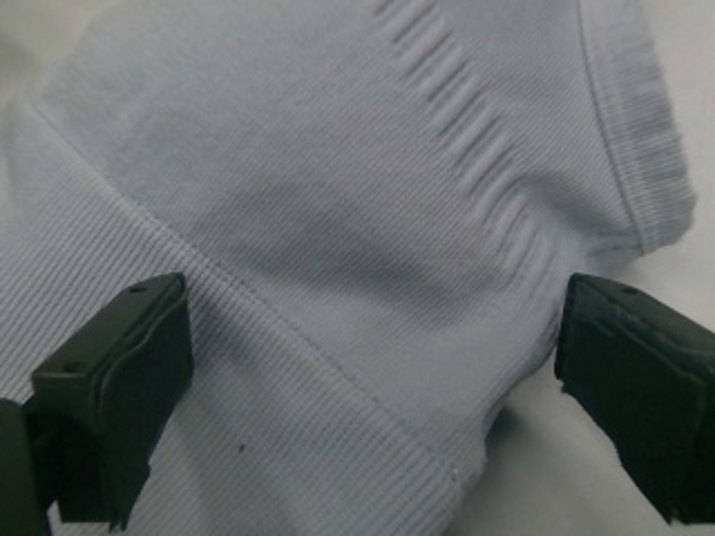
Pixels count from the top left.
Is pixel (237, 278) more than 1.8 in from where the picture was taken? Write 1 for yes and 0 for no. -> 1
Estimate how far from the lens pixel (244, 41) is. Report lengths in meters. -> 0.100
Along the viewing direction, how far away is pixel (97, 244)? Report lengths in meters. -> 0.092
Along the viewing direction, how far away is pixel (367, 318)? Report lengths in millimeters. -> 87
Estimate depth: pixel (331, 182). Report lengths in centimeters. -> 9.7
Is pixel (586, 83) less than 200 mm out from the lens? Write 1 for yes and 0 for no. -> 1
